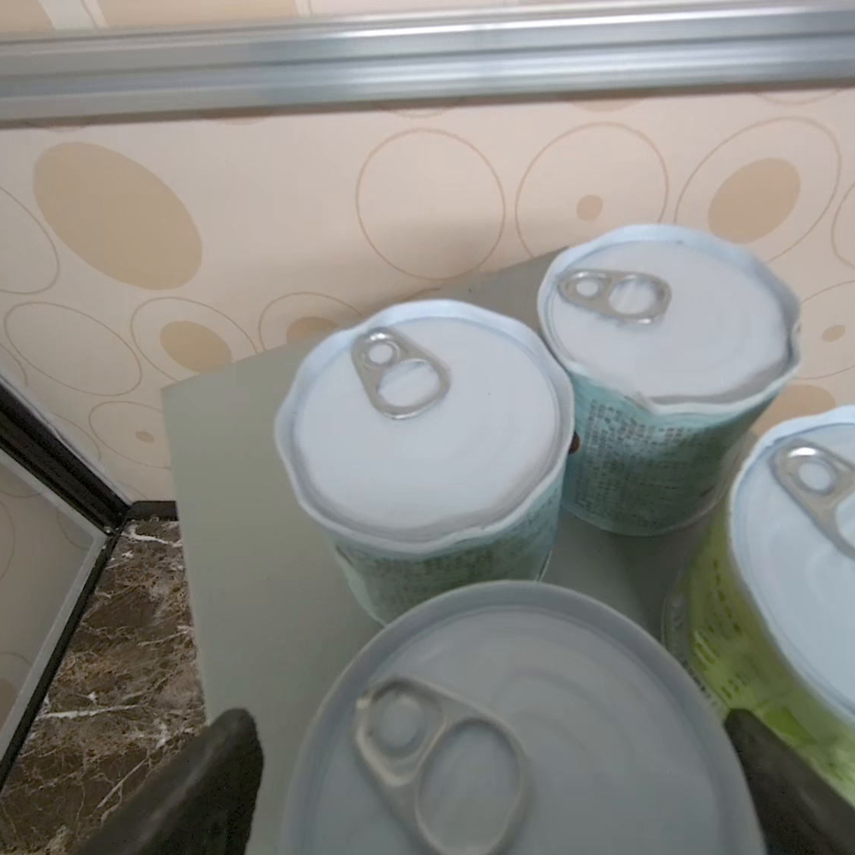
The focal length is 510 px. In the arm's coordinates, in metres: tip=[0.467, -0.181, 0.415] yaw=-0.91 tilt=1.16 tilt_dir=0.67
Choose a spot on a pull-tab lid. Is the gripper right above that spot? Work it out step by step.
Pull-tab lid: pixel (669, 316)
Spot straight below the gripper: (479, 748)
Error right in the picture: about 0.056 m
Error up in the picture: about 0.101 m
Picture right, in the arm's axes = (cos(yaw), sin(yaw)) = (cos(-0.91), sin(-0.91)) = (0.614, -0.790)
Picture up, in the arm's axes = (-sin(yaw), cos(yaw)) = (0.790, 0.614)
Move = error right * picture right + error up * picture up = 0.056 * (0.614, -0.790) + 0.101 * (0.790, 0.614) = (0.114, 0.018) m
Goal = tip + move = (0.467, -0.181) + (0.114, 0.018) = (0.581, -0.163) m
Distance to move = sqrt(0.114^2 + 0.018^2) = 0.115 m
Lined up (within 0.02 m)? 0.115 >= 0.02, so no
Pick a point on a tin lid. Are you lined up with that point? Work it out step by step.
Tin lid: pixel (423, 423)
Spot straight below the gripper: (479, 748)
Error right in the picture: about -0.013 m
Error up in the picture: about 0.067 m
Picture right, in the arm's axes = (cos(yaw), sin(yaw)) = (cos(-0.91), sin(-0.91)) = (0.614, -0.790)
Picture up, in the arm's axes = (-sin(yaw), cos(yaw)) = (0.790, 0.614)
Move = error right * picture right + error up * picture up = -0.013 * (0.614, -0.790) + 0.067 * (0.790, 0.614) = (0.045, 0.051) m
Goal = tip + move = (0.467, -0.181) + (0.045, 0.051) = (0.512, -0.130) m
Distance to move = sqrt(0.045^2 + 0.051^2) = 0.068 m
Lined up (within 0.02 m)? 0.068 >= 0.02, so no
